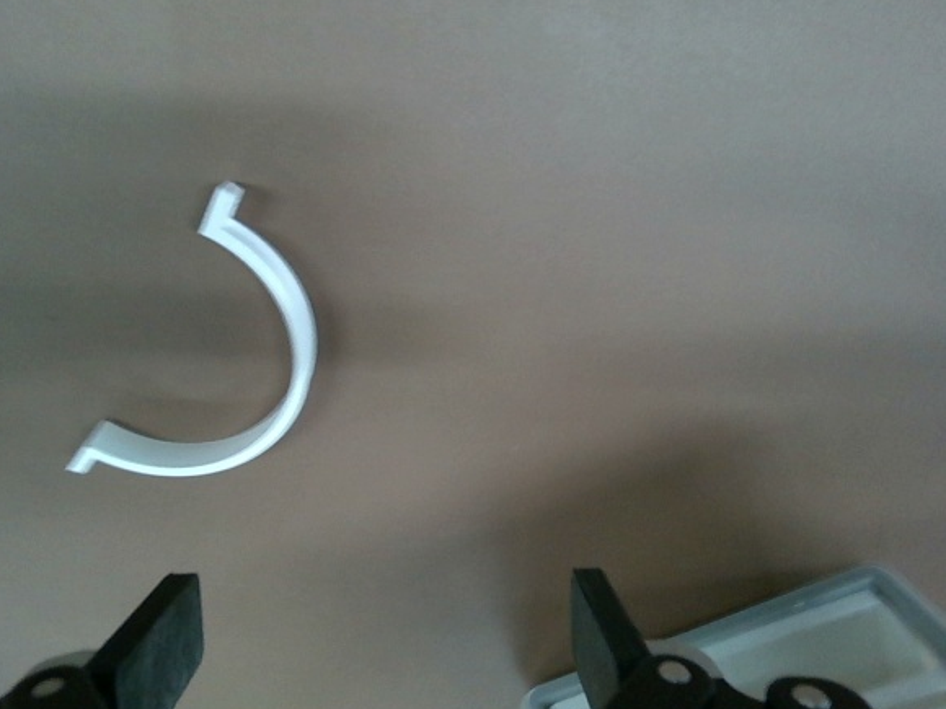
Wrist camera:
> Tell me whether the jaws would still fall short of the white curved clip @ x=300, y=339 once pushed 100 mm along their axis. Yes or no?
yes
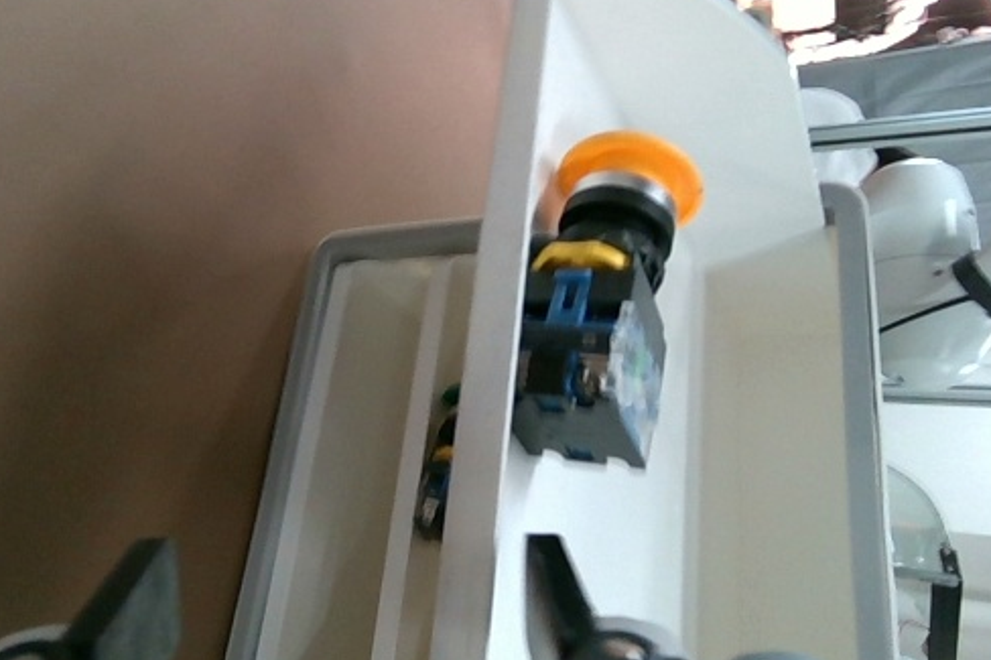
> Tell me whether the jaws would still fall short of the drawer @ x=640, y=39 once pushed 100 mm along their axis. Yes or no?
yes
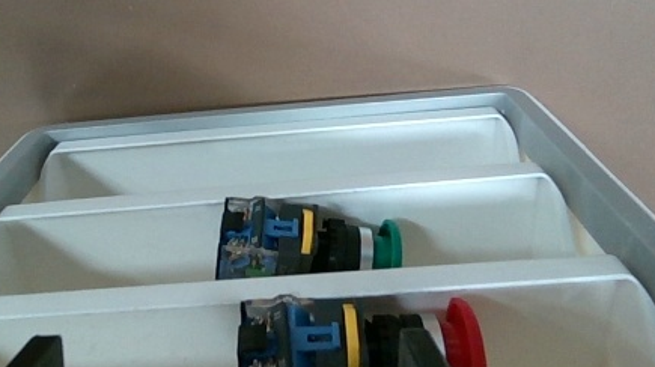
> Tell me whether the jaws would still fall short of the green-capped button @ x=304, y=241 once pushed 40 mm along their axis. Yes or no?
yes
